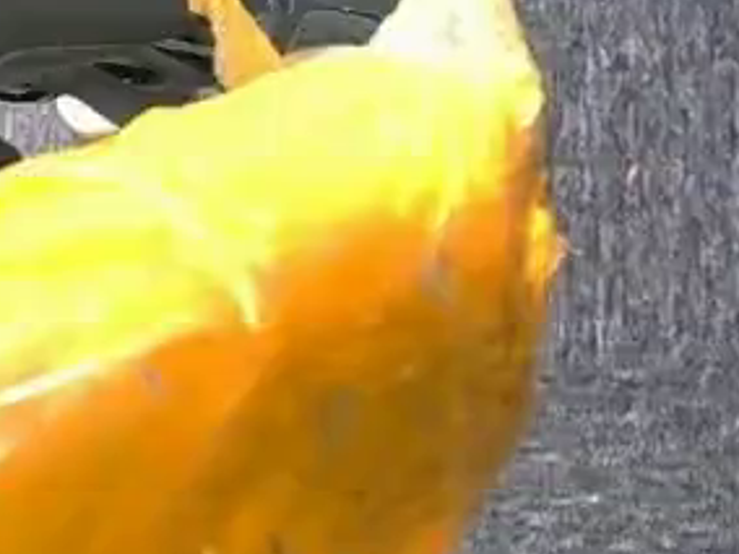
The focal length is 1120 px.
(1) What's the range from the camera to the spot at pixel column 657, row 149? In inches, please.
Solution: The camera is 25.1in from the spot at pixel column 657, row 149.
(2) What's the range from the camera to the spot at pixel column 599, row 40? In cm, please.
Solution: The depth is 66.6cm.
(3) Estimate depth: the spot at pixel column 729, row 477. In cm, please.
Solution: 58.1cm, roughly.
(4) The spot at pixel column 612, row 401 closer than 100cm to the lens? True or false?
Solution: true
